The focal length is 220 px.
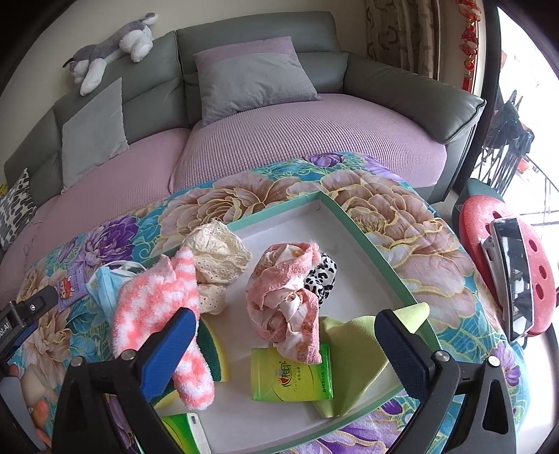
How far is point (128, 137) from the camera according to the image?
639 mm

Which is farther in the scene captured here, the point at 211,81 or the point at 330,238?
the point at 211,81

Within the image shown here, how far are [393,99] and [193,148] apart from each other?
703 millimetres

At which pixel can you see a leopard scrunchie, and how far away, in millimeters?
[322, 275], 199 millimeters

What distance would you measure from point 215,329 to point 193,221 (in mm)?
172

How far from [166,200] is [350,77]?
3.101ft

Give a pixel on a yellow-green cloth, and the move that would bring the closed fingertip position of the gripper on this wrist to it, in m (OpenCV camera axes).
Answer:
(356, 345), offset (0.051, 0.035, 0.008)

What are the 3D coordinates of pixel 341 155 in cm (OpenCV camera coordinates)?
(11.2, -17.4, 37.5)

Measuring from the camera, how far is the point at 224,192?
337 millimetres

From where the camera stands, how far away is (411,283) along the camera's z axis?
7.60 inches

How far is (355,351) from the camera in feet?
0.451

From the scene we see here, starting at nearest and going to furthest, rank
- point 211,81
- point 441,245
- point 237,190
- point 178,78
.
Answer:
point 441,245
point 237,190
point 211,81
point 178,78

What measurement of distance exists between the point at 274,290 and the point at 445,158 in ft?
2.389

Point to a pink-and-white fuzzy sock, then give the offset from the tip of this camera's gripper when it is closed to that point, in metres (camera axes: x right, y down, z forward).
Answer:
[157,307], offset (-0.096, 0.009, 0.009)

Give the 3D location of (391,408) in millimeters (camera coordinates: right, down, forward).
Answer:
(97, 146, 135)

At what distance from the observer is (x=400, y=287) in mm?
179

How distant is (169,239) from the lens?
0.287 metres

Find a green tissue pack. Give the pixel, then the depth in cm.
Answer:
(290, 375), 14.3 cm

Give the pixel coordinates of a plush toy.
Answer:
(111,49)

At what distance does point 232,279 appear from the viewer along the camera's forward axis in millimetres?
214

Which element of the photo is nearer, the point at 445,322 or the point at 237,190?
the point at 445,322

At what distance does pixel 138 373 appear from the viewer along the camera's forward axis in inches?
2.22

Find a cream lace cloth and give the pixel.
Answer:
(216, 255)
